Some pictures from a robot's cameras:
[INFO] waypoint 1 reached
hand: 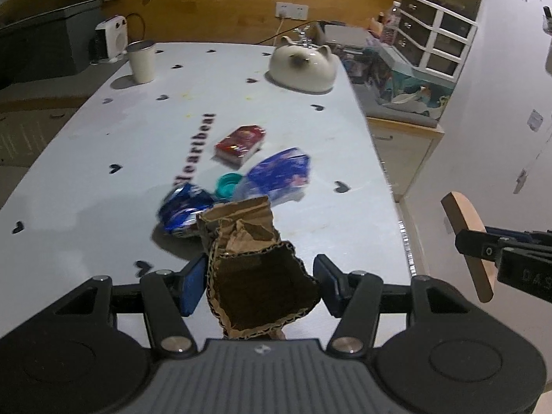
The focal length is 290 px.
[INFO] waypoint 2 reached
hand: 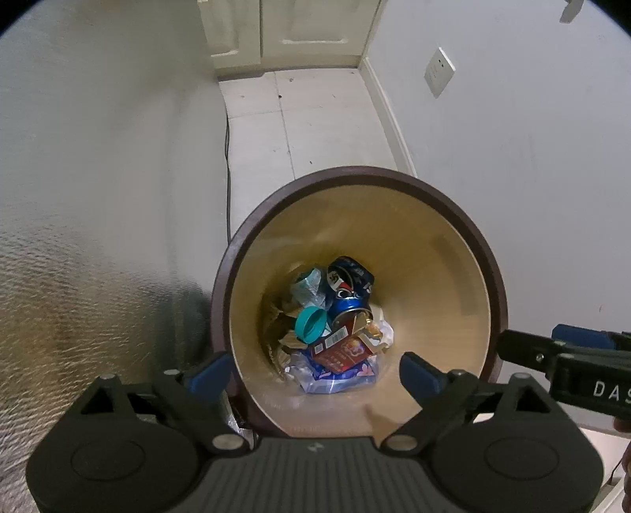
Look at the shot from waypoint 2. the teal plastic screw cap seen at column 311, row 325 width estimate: 4.1 centimeters
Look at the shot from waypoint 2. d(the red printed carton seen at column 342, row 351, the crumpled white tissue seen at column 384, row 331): 8.1 centimeters
